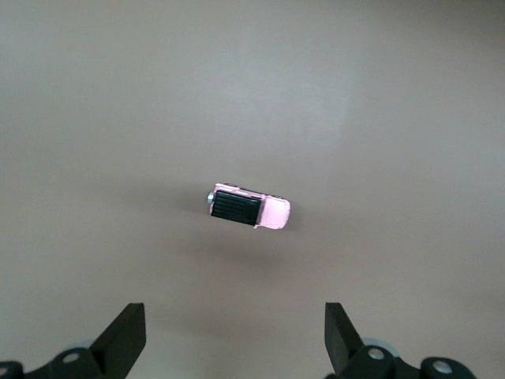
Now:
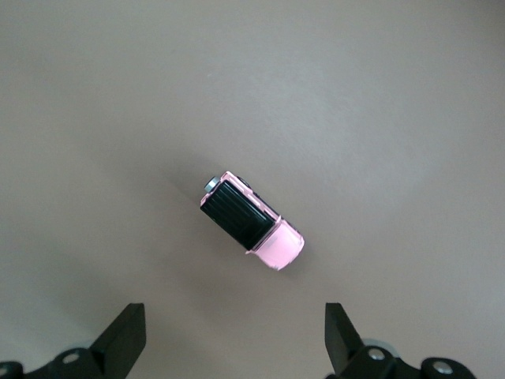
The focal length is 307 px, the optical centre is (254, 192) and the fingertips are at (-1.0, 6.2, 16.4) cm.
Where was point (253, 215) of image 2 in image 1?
[245, 203]
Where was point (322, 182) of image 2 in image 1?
[280, 158]
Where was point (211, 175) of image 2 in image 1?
[206, 192]
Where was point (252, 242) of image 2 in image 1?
[254, 219]
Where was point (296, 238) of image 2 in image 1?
[281, 203]
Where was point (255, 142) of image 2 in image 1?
[223, 156]
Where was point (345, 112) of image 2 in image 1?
[270, 105]
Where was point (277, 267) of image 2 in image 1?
[279, 227]
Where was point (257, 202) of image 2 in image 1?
[244, 193]
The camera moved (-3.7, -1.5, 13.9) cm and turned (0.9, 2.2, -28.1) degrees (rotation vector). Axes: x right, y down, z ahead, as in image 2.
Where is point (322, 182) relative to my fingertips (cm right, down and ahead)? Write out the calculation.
In image 1: (280, 158)
Lens distortion: small
Without the rotation = (280, 158) rotated by (-0.9, -2.2, 28.1) degrees = (280, 176)
Shift in x = 280 - 322 = -42 px
Pixels from centre = 280 - 254 = 26 px
Depth = (focal length × move right - pixels from centre × move ahead) / shift = (307 × (-3.7) - 26 × 13.9) / (-42) = (-1135.9 - 361.4) / (-42) = -1497.3 / (-42) = 35.6 cm
Right of the camera = (x - centre x) × depth / focal length = (322 - 254) × 35.6 / 307 = 7.9 cm
Down from the camera = (y - centre y) × depth / focal length = (182 - 192) × 35.6 / 307 = -1.2 cm
From the fingertips = (right, down, depth) - fingertips = (7.9, -1.2, 35.6) - (-1.0, 6.2, 16.4) = (8.9, -7.4, 19.2) cm
If I closed now, would that point be between the fingertips? no
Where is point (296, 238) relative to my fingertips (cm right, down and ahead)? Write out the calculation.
In image 1: (281, 203)
Lens distortion: small
Without the rotation = (281, 203) rotated by (-0.9, -2.2, 28.1) degrees = (260, 216)
Shift in x = 260 - 296 = -36 px
Pixels from centre = 260 - 254 = 6 px
Depth = (focal length × move right - pixels from centre × move ahead) / shift = (307 × (-3.7) - 6 × 13.9) / (-36) = (-1135.9 - 83.4) / (-36) = -1219.3 / (-36) = 33.9 cm
Right of the camera = (x - centre x) × depth / focal length = (296 - 254) × 33.9 / 307 = 4.6 cm
Down from the camera = (y - centre y) × depth / focal length = (238 - 192) × 33.9 / 307 = 5.1 cm
From the fingertips = (right, down, depth) - fingertips = (4.6, 5.1, 33.9) - (-1.0, 6.2, 16.4) = (5.6, -1.1, 17.5) cm
If I closed now, would that point be between the fingertips? no
